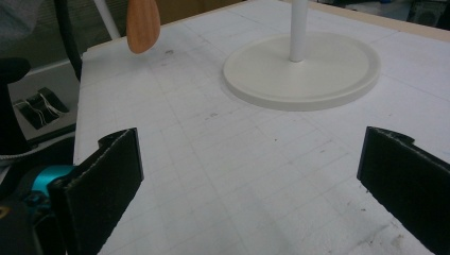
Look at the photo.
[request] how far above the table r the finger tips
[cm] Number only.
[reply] 8.6
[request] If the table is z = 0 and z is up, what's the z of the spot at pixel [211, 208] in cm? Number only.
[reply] 0.0
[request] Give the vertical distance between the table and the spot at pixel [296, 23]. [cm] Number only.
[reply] 6.3
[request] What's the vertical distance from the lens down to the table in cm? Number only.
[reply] 16.5
